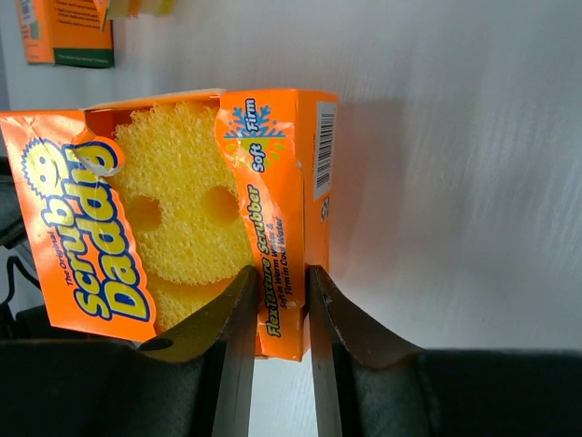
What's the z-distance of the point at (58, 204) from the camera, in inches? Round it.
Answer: It's roughly 6 in from the lens.
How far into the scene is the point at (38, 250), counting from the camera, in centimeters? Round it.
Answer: It's about 17 cm away.
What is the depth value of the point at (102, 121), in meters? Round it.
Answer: It's about 0.14 m away.
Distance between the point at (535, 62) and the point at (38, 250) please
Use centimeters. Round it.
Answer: Just about 22 cm.
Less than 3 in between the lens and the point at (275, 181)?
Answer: No
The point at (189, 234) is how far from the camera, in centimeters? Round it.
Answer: Around 15 cm.
